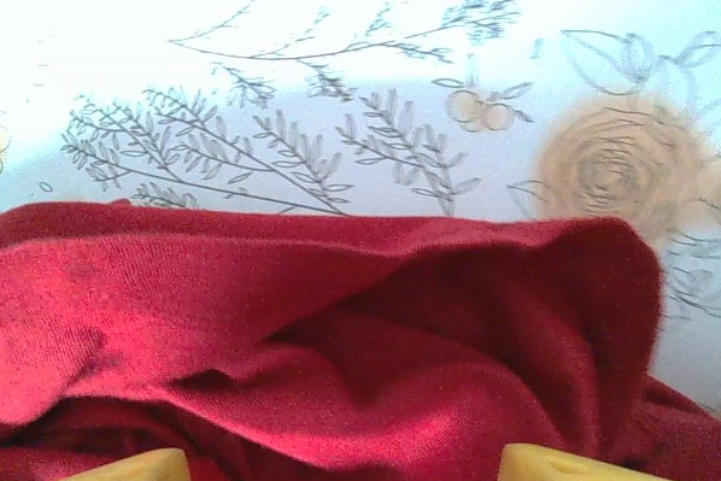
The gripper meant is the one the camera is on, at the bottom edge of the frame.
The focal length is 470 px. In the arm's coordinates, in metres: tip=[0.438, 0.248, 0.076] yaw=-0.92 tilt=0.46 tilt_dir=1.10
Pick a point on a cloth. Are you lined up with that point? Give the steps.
Cloth: pixel (344, 370)
Spot straight below the gripper: (357, 442)
Error right in the image ≈ -0.005 m
Error up in the image ≈ 0.015 m
Image right, in the arm's axes = (cos(yaw), sin(yaw)) = (cos(-0.92), sin(-0.92)) = (0.606, -0.796)
Image up, in the arm's axes = (-sin(yaw), cos(yaw)) = (0.796, 0.606)
Move = error right * image right + error up * image up = -0.005 * (0.606, -0.796) + 0.015 * (0.796, 0.606) = (0.009, 0.013) m
Target = tip + move = (0.438, 0.248) + (0.009, 0.013) = (0.447, 0.261) m
Distance to move = sqrt(0.009^2 + 0.013^2) = 0.016 m
Lined up (within 0.02 m)? 0.016 < 0.02, so yes
